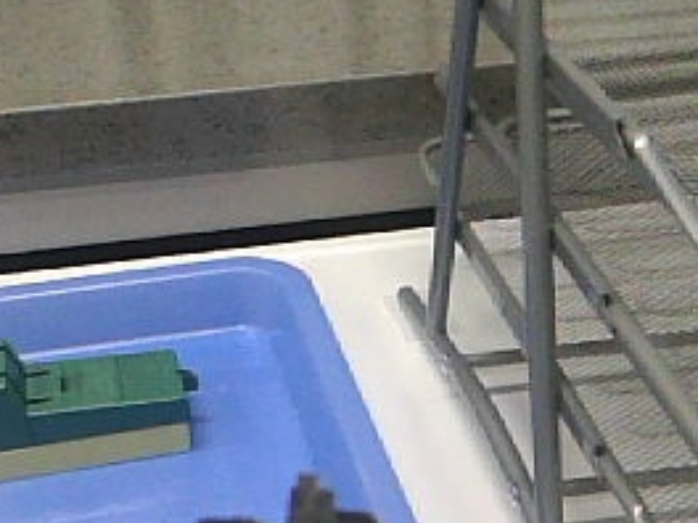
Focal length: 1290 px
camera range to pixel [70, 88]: 69.3 centimeters
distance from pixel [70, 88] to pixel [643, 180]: 40.2 centimeters
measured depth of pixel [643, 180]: 37.4 centimeters
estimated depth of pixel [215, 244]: 73.7 centimeters
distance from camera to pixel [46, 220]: 70.8 centimeters
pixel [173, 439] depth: 55.2 centimeters
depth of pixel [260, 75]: 70.5 centimeters
